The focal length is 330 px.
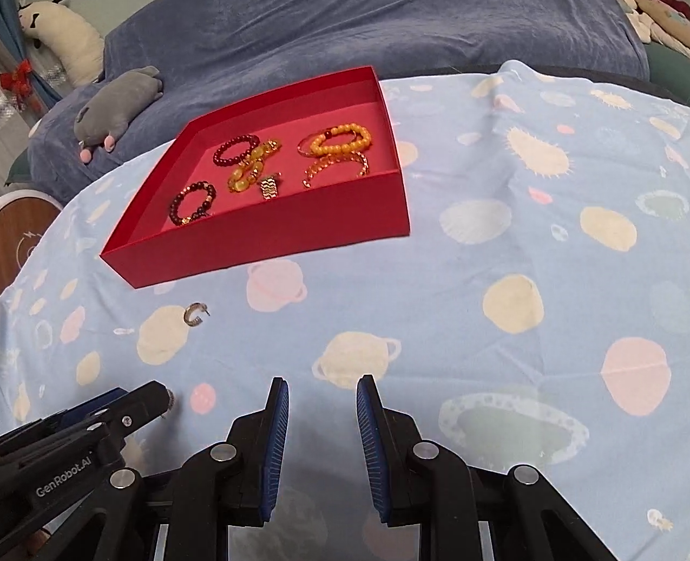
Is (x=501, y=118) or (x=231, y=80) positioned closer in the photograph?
(x=501, y=118)

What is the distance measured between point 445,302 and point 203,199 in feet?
0.86

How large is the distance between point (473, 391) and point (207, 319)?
0.563ft

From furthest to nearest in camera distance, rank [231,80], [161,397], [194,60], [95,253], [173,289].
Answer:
[194,60], [231,80], [95,253], [173,289], [161,397]

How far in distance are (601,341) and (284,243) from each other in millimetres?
201

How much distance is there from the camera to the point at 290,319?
196 millimetres

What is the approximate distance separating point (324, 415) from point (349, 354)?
0.03 m

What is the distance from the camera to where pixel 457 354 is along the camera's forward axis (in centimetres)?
15.6

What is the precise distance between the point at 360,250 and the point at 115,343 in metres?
0.21

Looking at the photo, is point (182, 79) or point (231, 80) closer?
point (231, 80)

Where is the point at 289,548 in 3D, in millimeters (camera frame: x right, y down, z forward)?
(-23, 119, 113)

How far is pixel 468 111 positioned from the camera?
307mm

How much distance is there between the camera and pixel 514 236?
185mm

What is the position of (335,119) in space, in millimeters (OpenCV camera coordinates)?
(-8, -184, 352)

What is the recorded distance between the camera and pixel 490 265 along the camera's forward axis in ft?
0.59

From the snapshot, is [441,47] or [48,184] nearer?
[441,47]

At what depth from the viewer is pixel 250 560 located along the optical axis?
0.11m

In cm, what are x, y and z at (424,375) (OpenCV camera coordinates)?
(3.9, 4.5, 15.4)

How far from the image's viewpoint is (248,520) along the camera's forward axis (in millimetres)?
59

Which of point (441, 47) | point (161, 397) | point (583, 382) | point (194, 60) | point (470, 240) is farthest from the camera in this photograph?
point (194, 60)

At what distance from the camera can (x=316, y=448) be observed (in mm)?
144

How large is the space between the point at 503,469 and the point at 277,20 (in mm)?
1363

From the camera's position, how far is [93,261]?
320 mm
